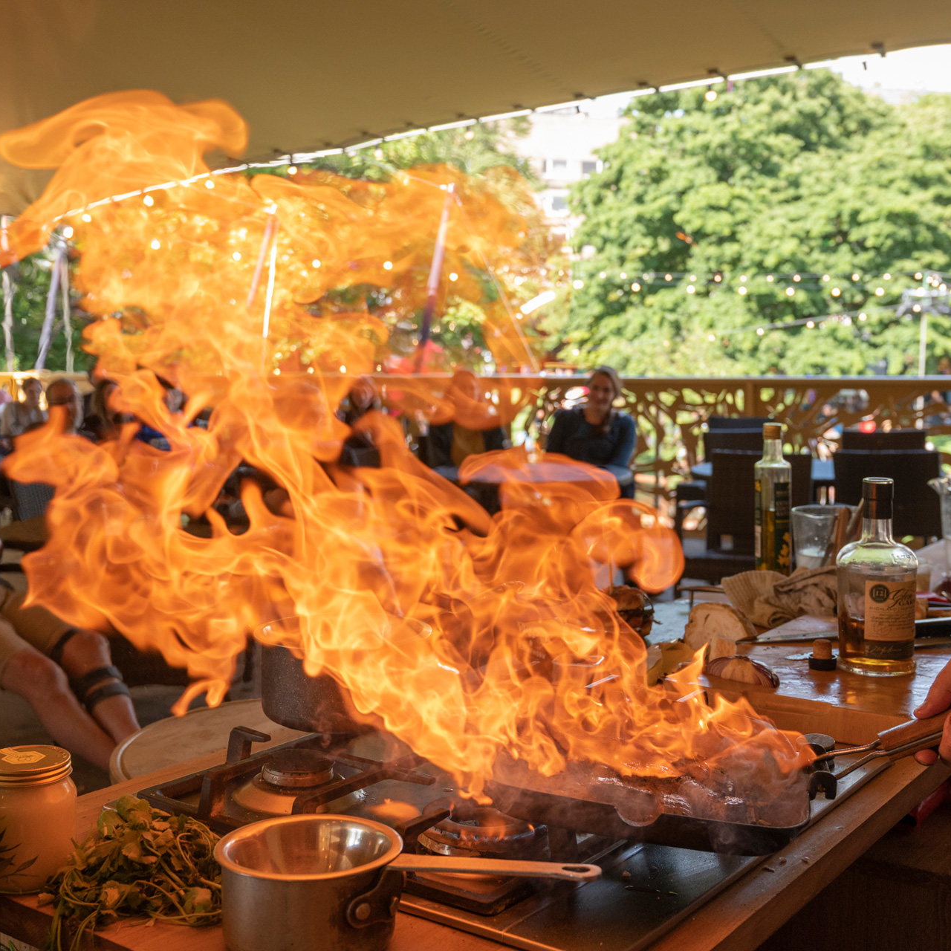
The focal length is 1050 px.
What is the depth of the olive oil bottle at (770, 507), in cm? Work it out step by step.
Edge pixels: (773, 422), (772, 570)
Actual span ≈ 31.6 cm
Span in the image = √((773 - 772)² + (570 - 422)²) = 148 px
Distance from the camera = focal length × actual span / span in the image = 1050 × 31.6 / 148 = 224.2 cm
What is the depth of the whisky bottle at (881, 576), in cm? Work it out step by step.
Edge pixels: (876, 477), (876, 676)
Actual span ≈ 30.7 cm
Span in the image = 676 - 477 = 199 px
Distance from the camera = focal length × actual span / span in the image = 1050 × 30.7 / 199 = 162.0 cm
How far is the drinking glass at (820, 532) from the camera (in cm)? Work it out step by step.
Edge pixels: (812, 504), (811, 569)
Actual span ≈ 14.9 cm
Span in the image = √((812 - 811)² + (569 - 504)²) = 65 px
Distance from the camera = focal length × actual span / span in the image = 1050 × 14.9 / 65 = 240.7 cm
